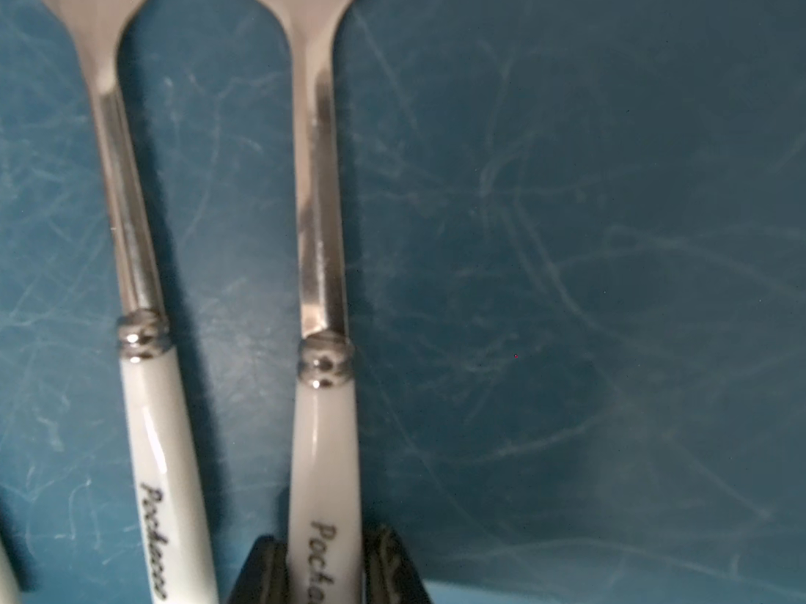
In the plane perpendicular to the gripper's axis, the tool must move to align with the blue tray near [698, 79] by 4.5 cm to the right and 8.2 cm up.
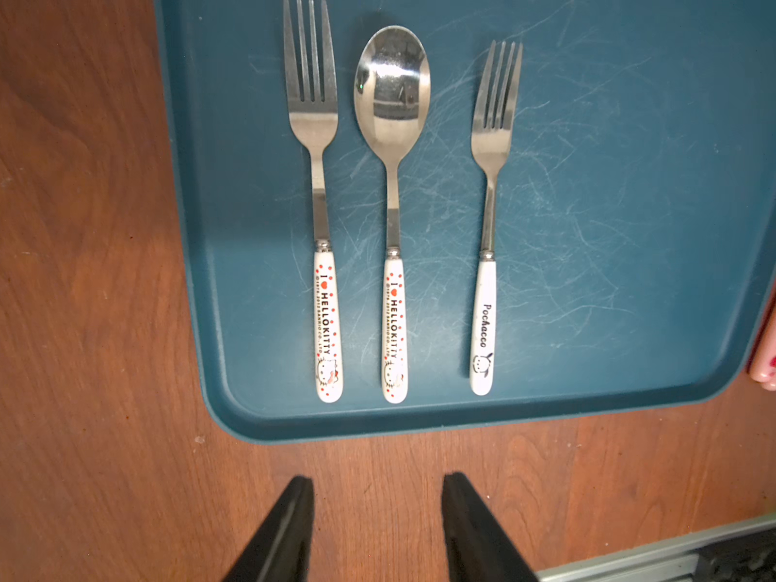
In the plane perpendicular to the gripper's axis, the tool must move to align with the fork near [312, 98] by 3.4 cm to the left and 9.5 cm up.
